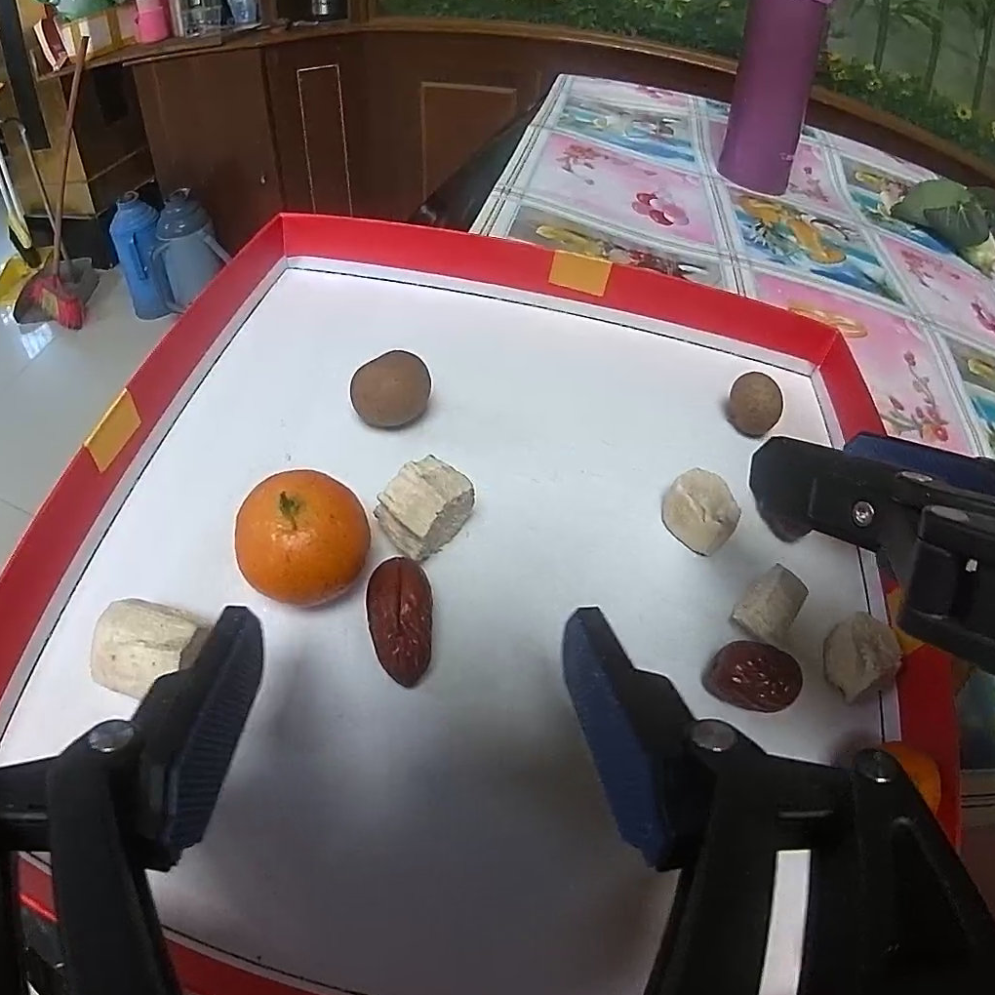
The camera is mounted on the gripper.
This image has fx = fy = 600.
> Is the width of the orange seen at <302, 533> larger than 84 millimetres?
no
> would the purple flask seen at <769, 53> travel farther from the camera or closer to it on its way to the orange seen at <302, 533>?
closer
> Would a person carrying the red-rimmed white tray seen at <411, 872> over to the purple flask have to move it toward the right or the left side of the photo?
right
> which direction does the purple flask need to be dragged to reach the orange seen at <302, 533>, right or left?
left
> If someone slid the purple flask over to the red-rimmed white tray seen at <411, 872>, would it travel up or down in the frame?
down
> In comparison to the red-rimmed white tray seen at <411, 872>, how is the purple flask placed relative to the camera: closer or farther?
farther
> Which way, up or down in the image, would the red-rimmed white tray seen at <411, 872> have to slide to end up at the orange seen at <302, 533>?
up
